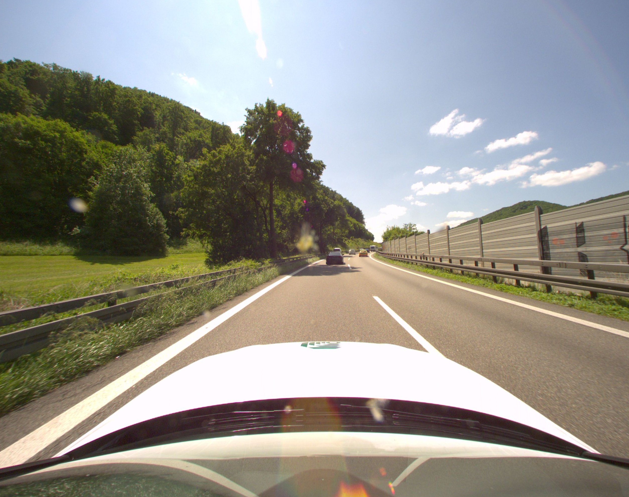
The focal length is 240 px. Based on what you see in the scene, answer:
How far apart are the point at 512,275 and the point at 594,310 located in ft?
11.2

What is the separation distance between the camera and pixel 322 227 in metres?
66.9

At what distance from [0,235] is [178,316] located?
5082 cm

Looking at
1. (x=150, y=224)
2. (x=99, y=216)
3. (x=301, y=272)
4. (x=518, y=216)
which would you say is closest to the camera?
(x=518, y=216)

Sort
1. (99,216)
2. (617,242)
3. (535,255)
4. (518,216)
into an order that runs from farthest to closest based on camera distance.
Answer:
(99,216), (518,216), (535,255), (617,242)

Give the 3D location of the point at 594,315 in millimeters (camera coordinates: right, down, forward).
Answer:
(6495, 1523, 5540)

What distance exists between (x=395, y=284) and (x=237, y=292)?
6.86m

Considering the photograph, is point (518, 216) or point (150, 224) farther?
point (150, 224)

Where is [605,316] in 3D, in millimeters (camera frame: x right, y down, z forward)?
(6651, 1527, 5461)

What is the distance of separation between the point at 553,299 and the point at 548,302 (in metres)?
0.21

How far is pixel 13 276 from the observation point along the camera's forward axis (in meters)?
20.4

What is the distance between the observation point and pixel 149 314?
458cm

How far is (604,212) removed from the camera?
298 inches

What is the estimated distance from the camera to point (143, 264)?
31354mm

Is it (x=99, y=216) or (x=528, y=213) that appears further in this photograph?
(x=99, y=216)

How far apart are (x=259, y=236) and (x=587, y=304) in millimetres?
21927

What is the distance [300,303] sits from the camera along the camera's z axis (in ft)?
22.9

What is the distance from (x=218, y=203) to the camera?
72.2 feet

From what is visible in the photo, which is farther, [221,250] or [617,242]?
[221,250]

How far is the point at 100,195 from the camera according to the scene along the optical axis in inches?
1351

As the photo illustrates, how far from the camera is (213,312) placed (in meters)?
6.11

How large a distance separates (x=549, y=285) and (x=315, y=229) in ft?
195

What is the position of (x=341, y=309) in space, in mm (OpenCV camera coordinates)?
(708, 1561, 6298)
